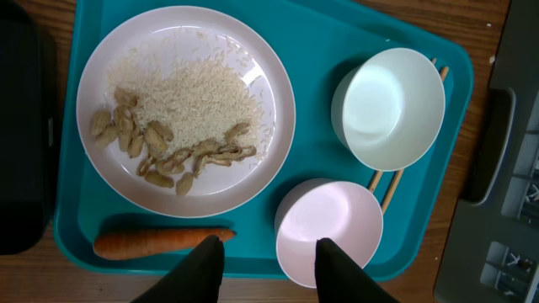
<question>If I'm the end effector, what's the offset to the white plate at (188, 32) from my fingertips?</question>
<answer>2.8 inches left, 2.4 inches up and 7.3 inches forward.</answer>
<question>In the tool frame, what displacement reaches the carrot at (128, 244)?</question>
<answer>5.1 inches left, 4.4 inches down and 4.5 inches forward.</answer>
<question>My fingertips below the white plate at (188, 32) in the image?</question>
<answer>Yes.</answer>
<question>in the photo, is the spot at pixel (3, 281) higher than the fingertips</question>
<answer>No.</answer>
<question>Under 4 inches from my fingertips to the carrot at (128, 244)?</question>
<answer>No.</answer>
